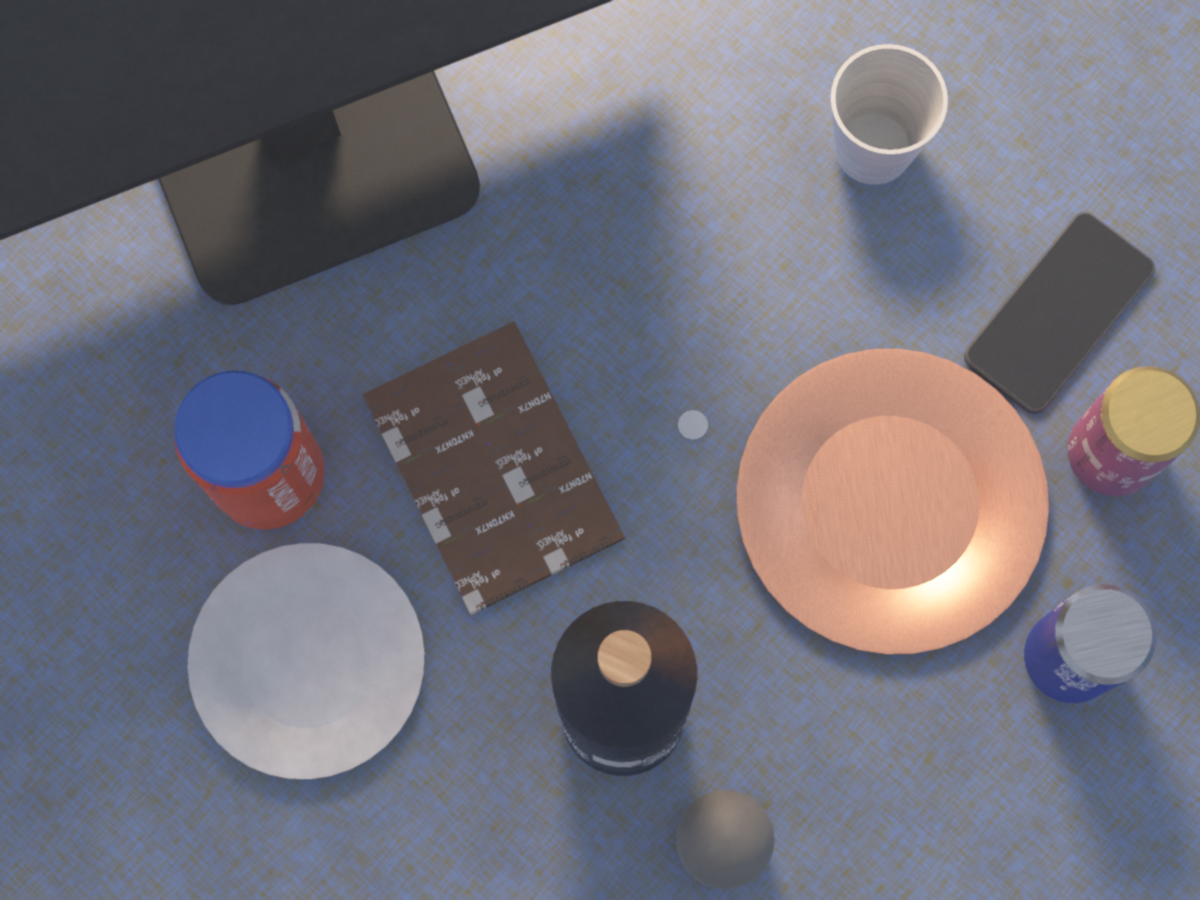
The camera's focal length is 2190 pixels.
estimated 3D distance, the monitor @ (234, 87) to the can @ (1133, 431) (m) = 0.64
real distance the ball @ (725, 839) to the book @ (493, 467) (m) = 0.31
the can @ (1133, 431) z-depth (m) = 1.45
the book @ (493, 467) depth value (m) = 1.57
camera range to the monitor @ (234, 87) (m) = 1.45
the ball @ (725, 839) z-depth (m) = 1.45
